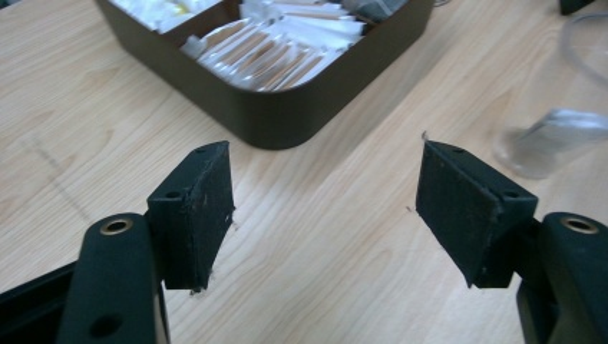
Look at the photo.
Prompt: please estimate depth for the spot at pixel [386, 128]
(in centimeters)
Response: 25.8 centimeters, roughly.

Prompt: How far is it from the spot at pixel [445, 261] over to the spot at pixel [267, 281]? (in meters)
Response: 0.115 meters

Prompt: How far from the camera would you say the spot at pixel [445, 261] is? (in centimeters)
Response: 20.1 centimeters.

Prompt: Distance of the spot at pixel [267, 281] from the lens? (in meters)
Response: 0.195 meters from the camera.

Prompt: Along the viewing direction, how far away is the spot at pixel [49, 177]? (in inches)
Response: The spot at pixel [49, 177] sits about 9.2 inches away.

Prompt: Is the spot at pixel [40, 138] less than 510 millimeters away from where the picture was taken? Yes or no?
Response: yes

